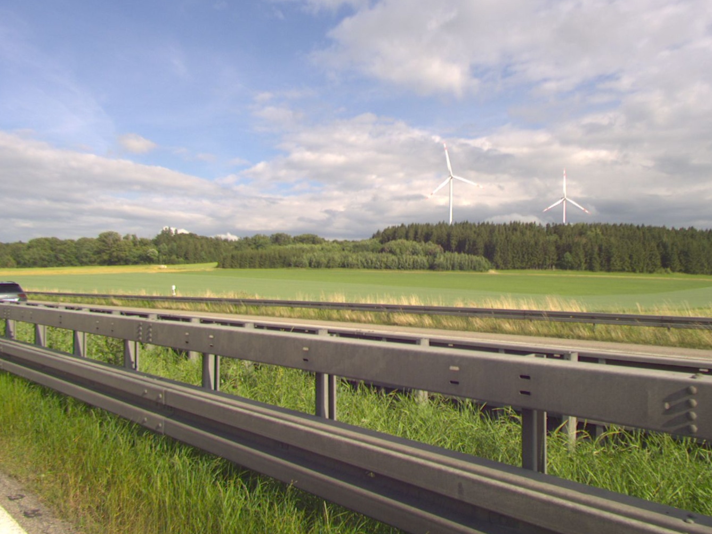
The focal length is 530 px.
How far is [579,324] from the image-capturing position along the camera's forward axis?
51.1 feet

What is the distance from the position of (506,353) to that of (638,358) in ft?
8.81

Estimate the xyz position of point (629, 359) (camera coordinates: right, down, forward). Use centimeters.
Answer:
(562, 185, 1061)

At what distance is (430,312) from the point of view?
19243 mm

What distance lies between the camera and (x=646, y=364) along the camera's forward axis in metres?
10.0

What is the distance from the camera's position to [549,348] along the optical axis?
40.9ft

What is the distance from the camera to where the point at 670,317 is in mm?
13616

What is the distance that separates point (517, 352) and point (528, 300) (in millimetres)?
5975

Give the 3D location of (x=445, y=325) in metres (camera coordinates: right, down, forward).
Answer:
(3.15, 1.98, 18.37)

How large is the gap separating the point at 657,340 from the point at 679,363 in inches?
152

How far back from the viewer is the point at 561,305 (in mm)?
16105

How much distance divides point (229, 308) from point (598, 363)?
69.2ft

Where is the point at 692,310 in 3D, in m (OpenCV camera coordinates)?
(8.75, 1.09, 13.36)

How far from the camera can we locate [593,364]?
33.3ft

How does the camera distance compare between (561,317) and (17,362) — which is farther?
(561,317)

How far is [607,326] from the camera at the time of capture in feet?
52.1

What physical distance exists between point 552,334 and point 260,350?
861 centimetres

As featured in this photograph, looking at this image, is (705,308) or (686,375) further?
(705,308)

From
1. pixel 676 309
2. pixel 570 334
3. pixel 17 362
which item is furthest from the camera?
pixel 570 334

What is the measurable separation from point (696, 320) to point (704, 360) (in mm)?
3309

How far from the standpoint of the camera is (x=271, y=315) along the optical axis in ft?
82.9

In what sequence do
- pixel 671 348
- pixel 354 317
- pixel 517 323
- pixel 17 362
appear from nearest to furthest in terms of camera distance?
pixel 17 362 → pixel 671 348 → pixel 517 323 → pixel 354 317

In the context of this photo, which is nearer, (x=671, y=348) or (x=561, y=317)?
(x=671, y=348)
